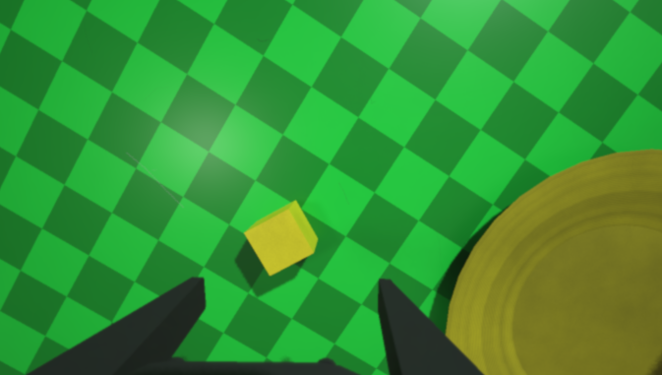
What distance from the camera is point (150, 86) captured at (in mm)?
255

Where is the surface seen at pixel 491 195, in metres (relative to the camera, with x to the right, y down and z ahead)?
(0.118, 0.006, 0.254)

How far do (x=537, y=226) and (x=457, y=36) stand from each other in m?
0.14

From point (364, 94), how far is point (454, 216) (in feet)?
0.36

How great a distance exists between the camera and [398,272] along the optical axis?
0.27 m

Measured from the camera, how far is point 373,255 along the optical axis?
26.4cm

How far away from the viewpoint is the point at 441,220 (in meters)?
0.26

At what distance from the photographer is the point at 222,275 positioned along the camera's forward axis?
10.69 inches

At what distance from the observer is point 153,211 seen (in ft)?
0.88

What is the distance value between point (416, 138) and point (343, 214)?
0.08 meters

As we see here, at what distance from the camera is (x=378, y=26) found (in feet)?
0.79

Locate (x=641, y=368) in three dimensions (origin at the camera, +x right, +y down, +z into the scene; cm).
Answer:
(24.3, 14.1, 26.2)

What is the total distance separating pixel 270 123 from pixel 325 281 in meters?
0.12

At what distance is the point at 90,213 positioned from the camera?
0.884 feet
